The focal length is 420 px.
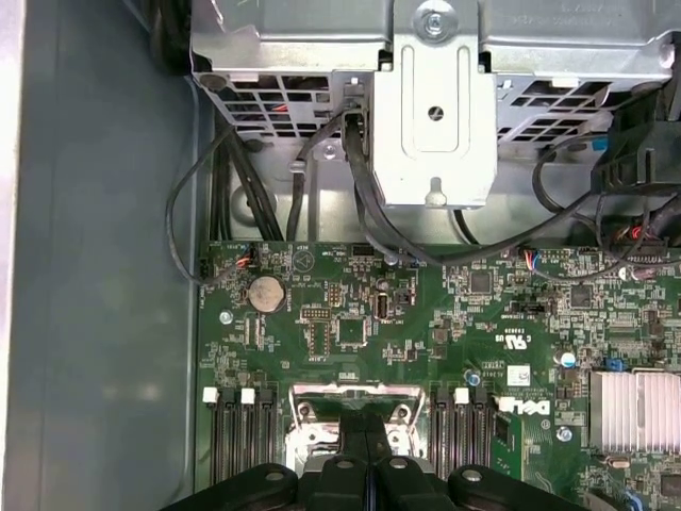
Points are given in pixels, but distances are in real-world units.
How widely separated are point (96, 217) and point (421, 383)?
0.184m

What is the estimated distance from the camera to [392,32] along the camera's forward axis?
16.7cm

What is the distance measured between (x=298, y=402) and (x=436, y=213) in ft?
0.456

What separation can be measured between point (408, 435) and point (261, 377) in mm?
89

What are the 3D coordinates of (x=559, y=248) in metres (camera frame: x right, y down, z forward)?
(0.128, -0.007, 0.243)

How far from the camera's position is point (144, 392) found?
0.186 meters

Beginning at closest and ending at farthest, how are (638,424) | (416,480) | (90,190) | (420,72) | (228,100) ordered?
(416,480) → (90,190) → (420,72) → (228,100) → (638,424)

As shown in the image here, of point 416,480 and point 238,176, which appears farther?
point 238,176

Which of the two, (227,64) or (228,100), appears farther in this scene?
(228,100)

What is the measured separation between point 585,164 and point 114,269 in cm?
26.6

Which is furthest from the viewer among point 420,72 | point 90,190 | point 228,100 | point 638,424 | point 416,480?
point 638,424

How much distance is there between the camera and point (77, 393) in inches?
5.41

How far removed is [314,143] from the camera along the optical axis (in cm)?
24.5

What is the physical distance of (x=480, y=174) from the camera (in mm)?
163

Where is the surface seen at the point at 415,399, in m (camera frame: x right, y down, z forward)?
(0.044, 0.079, 0.239)

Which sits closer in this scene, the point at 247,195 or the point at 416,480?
the point at 416,480

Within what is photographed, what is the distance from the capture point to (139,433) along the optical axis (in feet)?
0.595

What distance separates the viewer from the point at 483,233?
25.7 cm

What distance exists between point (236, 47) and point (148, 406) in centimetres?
15.9

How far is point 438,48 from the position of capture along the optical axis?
165mm

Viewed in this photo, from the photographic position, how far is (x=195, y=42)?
0.167 m

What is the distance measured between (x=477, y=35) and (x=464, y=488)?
0.521ft

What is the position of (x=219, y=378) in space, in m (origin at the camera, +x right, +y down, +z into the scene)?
(-0.068, 0.068, 0.242)
